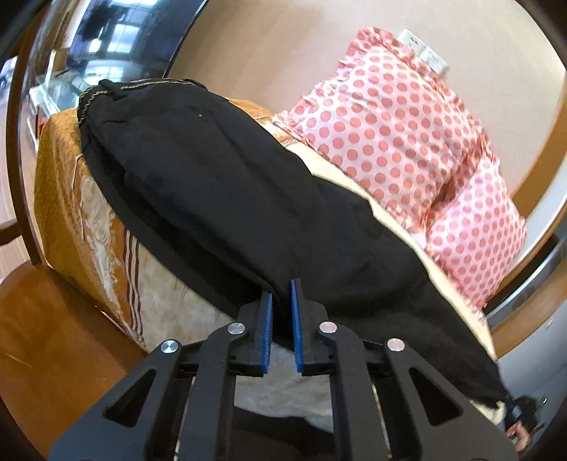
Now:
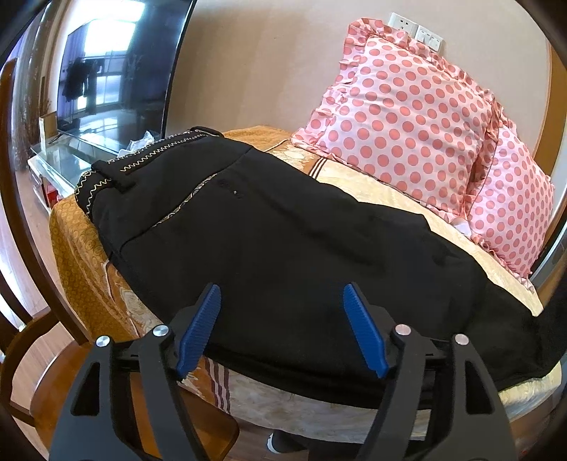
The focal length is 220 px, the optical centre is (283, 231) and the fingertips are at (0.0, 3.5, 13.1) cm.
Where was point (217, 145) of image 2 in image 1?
[200, 90]
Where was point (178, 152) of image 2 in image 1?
[166, 86]
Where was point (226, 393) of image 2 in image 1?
[137, 302]
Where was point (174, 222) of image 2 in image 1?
[146, 119]
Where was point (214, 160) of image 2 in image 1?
[193, 97]
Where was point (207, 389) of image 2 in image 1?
[123, 298]
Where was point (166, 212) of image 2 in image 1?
[141, 114]
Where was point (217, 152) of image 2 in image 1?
[197, 94]
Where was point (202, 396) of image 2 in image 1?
[121, 312]
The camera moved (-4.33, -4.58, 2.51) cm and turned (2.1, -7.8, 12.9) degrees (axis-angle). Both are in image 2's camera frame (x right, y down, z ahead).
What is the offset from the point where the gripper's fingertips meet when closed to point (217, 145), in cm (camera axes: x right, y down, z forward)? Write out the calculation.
Match in image 1: (200, 90)
Lens distortion: too large to triangulate
Estimated depth ≈ 21.7 cm
Right of the camera ≈ -7.1 cm
Down from the camera ≈ -9.4 cm
Offset = (right, down, depth) - fingertips = (-7.1, -9.4, 21.7) - (0.0, 3.5, 13.1) = (-7.1, -12.9, 8.6) cm
Between the fingers? no
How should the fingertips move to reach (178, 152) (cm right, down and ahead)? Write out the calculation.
Match in image 1: (166, 86)
Lens distortion: too large to triangulate
Estimated depth ≈ 18.3 cm
Right of the camera ≈ -10.0 cm
Down from the camera ≈ -7.6 cm
Offset = (right, down, depth) - fingertips = (-10.0, -7.6, 18.3) - (0.0, 3.5, 13.1) = (-10.0, -11.1, 5.2) cm
Between the fingers? no
